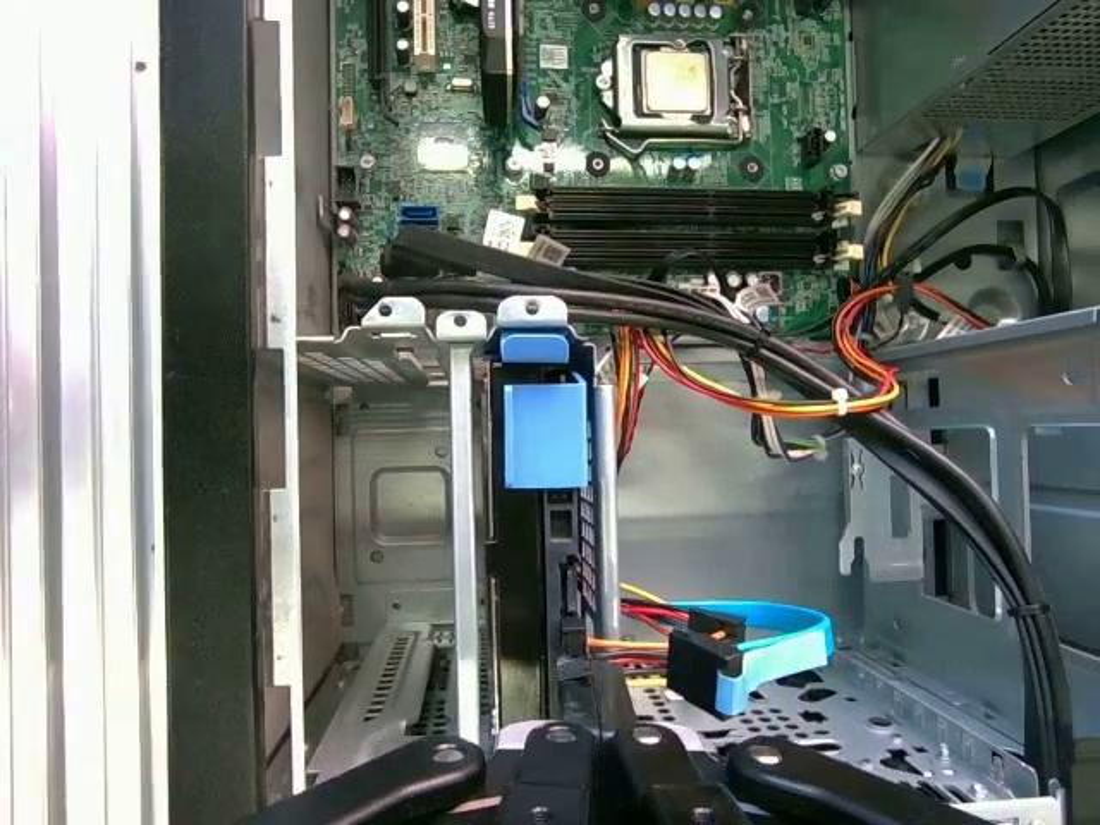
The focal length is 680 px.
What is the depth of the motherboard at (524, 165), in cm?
32.0
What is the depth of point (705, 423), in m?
0.34
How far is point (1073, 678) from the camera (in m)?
0.21
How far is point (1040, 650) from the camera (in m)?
0.20
